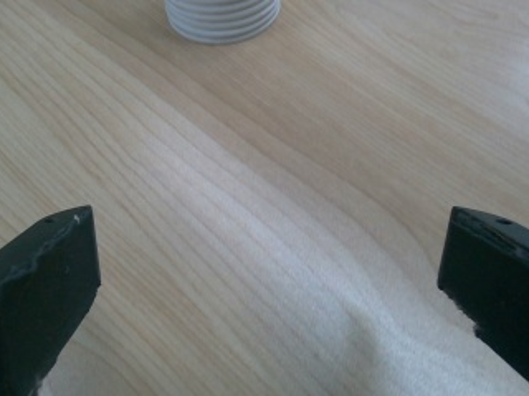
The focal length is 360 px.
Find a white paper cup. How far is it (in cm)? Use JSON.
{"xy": [210, 20], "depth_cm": 20.2}
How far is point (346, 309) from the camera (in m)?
0.136
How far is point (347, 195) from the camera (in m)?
0.159
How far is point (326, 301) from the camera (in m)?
0.138
